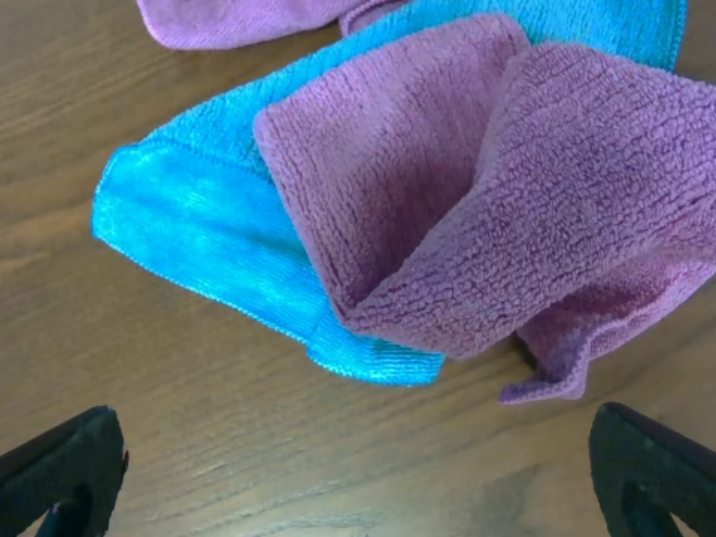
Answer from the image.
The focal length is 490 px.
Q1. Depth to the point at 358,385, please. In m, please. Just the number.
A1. 0.220

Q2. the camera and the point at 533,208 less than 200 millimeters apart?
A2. yes

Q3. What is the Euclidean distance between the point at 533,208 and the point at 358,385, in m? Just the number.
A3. 0.116

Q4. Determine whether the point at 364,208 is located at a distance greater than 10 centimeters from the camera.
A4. yes

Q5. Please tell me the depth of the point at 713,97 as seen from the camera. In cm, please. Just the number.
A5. 13.8

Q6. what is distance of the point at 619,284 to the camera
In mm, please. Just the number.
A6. 184

